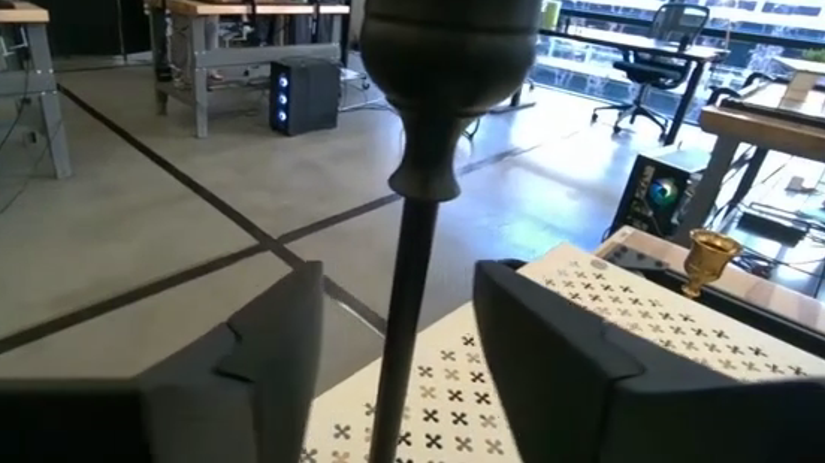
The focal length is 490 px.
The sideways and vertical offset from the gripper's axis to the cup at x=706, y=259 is 24.3 cm right and 10.3 cm down.
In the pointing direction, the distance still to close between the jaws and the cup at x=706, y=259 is 21.8 cm.
